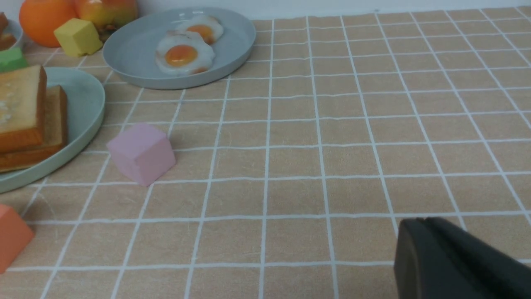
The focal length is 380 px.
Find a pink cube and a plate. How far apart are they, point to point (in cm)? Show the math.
Pink cube: at (142, 156), depth ≈ 29.9 cm
Plate: at (130, 46), depth ≈ 48.8 cm
Gap across the image ≈ 16.4 cm
Depth gap = 48.8 − 29.9 = 18.9 cm
Total distance = √(gap across the image² + depth gap²) = √(16.4² + 18.9²) = 25.0 cm
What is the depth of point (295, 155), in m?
0.333
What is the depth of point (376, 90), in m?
0.399
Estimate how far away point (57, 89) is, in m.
0.397
